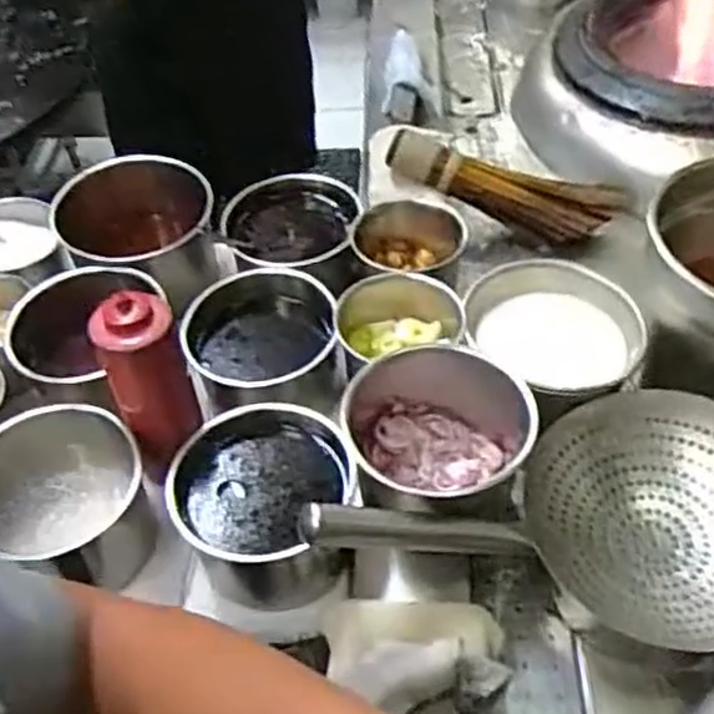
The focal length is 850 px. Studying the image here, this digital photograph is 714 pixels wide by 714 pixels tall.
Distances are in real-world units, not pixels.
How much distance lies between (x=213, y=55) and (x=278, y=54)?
5.51 inches

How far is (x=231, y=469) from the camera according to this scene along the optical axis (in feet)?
2.469

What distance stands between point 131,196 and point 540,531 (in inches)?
25.25

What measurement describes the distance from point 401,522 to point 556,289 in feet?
1.151

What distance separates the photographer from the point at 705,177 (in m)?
0.845

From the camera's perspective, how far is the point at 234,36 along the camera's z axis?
178.1 centimetres

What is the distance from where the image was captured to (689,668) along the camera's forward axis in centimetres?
70.3

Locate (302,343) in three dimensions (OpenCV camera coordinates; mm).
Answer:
(-59, -15, 905)

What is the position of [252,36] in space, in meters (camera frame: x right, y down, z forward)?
(-0.220, -0.672, 1.787)

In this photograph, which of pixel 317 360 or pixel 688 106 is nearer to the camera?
pixel 317 360

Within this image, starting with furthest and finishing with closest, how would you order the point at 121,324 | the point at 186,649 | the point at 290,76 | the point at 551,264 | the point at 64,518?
1. the point at 290,76
2. the point at 551,264
3. the point at 64,518
4. the point at 121,324
5. the point at 186,649

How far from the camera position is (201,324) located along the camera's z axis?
91.1cm

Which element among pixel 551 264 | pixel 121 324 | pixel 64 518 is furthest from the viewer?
pixel 551 264

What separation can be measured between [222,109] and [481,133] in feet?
2.772

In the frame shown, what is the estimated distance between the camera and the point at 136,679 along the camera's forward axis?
396 millimetres

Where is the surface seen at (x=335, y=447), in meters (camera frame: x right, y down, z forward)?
(-0.019, 0.082, 0.758)

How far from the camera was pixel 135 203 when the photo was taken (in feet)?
3.473

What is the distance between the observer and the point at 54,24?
1.372 meters

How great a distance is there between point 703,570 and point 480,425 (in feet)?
0.765

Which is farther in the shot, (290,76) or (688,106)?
(290,76)

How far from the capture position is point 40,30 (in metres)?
1.383

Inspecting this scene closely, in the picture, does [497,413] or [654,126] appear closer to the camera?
[497,413]

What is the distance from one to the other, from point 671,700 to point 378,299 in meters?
0.499
